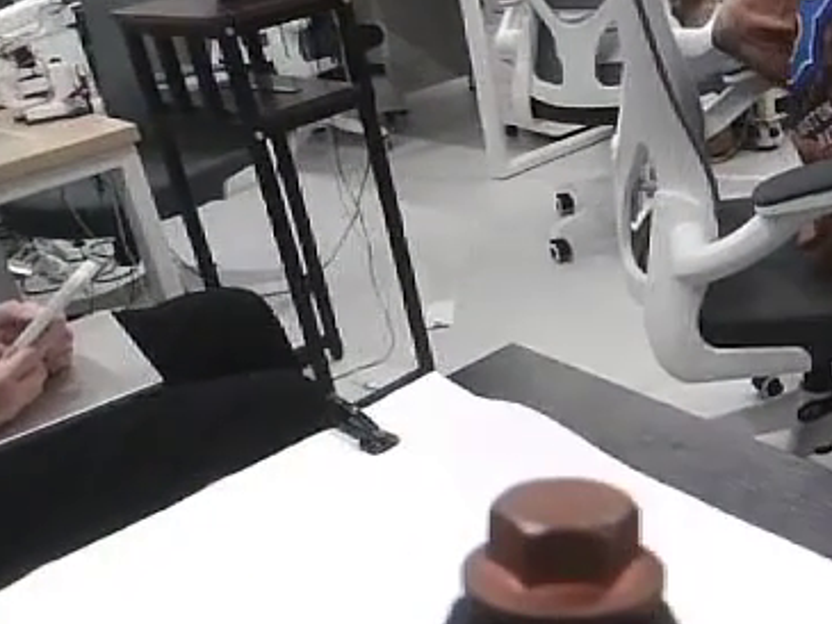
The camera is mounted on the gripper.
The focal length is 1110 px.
the copper bolt at (566, 556) width across: 1.7 cm
